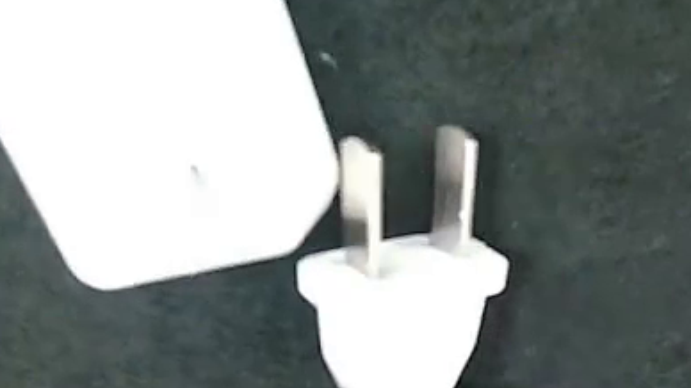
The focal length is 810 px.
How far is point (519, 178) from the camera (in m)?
0.100
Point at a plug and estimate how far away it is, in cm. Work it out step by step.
Position in the image: (396, 312)
Endpoints: (320, 340), (502, 291)
Size in pixels = √((502 − 320)² + (340 − 291)²) = 188 px
Actual size ≈ 2.4 cm
Depth = focal length × actual size / size in pixels = 810 × 2.4 / 188 = 10.3 cm
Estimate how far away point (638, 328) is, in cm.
10.9
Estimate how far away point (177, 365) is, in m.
0.119
